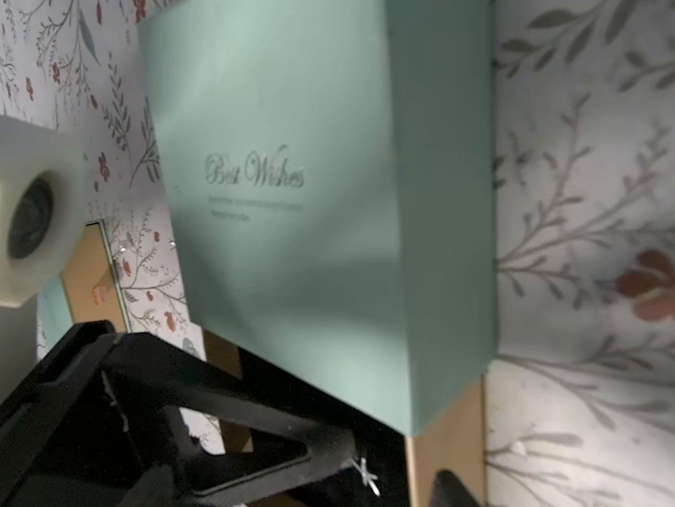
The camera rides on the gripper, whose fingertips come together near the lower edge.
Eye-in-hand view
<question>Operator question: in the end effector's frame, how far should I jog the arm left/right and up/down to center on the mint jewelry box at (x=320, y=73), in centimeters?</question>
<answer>Go 0.2 cm right and 7.5 cm up.</answer>
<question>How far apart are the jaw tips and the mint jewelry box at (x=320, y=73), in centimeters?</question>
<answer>I estimate 8.1 cm.</answer>
